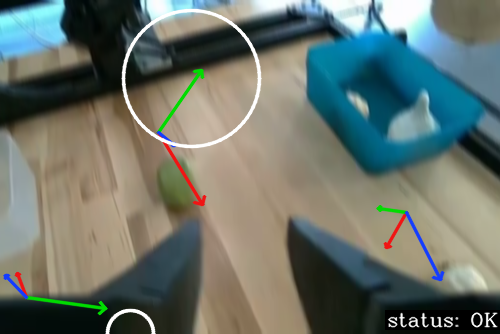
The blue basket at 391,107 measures 0.141 meters across.
